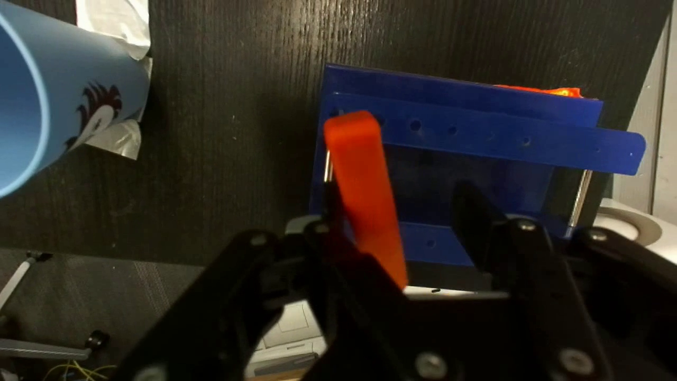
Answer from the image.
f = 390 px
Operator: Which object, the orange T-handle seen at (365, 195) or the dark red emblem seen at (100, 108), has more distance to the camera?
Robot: The dark red emblem, by depth.
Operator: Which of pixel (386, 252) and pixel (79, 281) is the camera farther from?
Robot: I think pixel (79, 281).
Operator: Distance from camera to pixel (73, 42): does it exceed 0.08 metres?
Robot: Yes
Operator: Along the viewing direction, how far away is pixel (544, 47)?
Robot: Depth: 0.297 metres.
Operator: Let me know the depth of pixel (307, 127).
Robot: It's 0.312 metres away.
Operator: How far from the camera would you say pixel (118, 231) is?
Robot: Pixel (118, 231) sits about 0.335 metres away.
